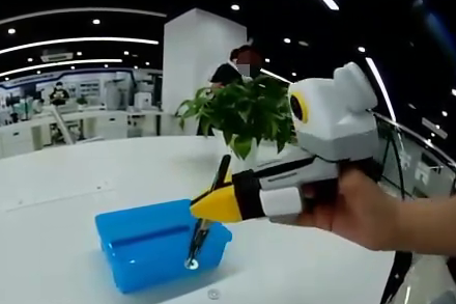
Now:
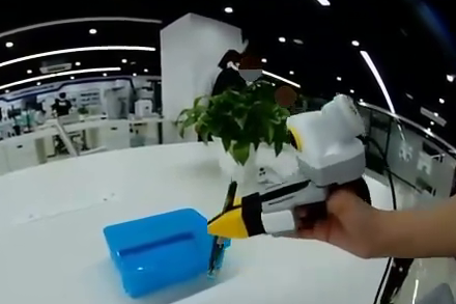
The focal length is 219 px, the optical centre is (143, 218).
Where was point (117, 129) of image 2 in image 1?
[115, 120]
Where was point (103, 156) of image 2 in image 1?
[99, 145]
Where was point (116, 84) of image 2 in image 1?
[117, 76]
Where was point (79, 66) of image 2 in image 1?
[80, 56]
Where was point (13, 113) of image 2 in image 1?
[12, 101]
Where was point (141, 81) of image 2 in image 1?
[142, 74]
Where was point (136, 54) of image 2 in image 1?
[138, 47]
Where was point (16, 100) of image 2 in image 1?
[15, 87]
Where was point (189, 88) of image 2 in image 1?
[190, 84]
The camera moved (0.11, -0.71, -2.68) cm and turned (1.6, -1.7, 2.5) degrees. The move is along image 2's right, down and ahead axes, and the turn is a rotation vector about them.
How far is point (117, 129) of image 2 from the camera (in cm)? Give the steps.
In image 1: (115, 120)
Lens distortion: too large to triangulate
Depth by eye ≈ 256.2 cm
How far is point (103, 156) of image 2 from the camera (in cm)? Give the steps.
In image 1: (99, 145)
Lens distortion: small
Corrected for the turn = (99, 145) rotated by (-1.6, 1.7, -2.5) degrees = (103, 154)
Shift in y = 154 − 156 = -2 px, too small to triangulate
Depth by eye ≈ 98.0 cm
